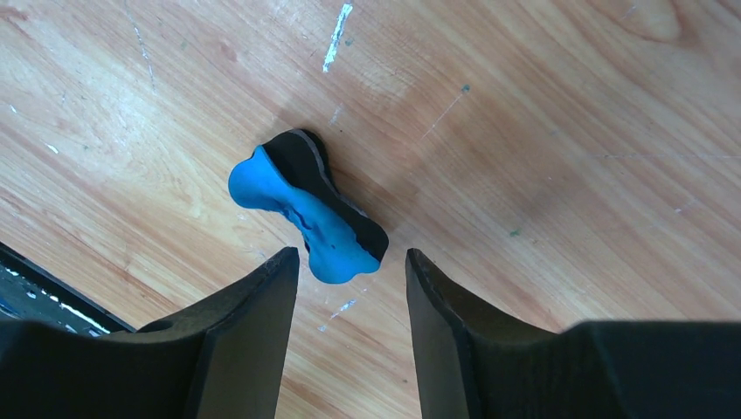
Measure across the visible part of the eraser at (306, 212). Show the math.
Real size ≈ 7.1 cm
Endpoints: (260, 145), (352, 278)
Size in pixels = sqrt((352 - 260)^2 + (278 - 145)^2) = 162 px
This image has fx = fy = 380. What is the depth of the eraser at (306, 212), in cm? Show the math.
Distance = focal length * real size / size in pixels = 380 * 7.1 / 162 = 16.7 cm
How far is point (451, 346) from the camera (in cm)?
7.5
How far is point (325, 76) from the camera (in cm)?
14.8
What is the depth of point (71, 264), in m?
0.279
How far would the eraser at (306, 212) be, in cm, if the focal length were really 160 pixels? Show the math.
Distance = focal length * real size / size in pixels = 160 * 7.1 / 162 = 7.0 cm
